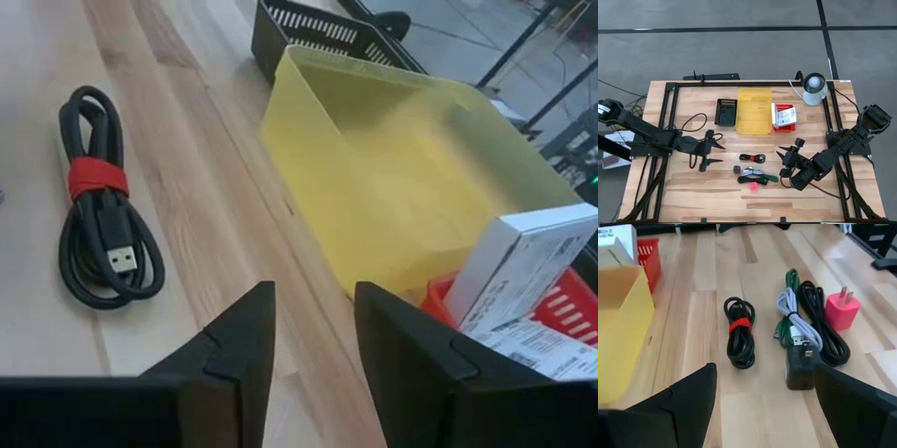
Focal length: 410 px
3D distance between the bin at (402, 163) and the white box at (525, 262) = 20.1 centimeters
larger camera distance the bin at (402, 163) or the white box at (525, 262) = the bin
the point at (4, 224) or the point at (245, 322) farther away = the point at (4, 224)
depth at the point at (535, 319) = 30.7 centimeters
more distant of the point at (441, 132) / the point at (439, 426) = the point at (441, 132)
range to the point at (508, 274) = 21.8 centimeters
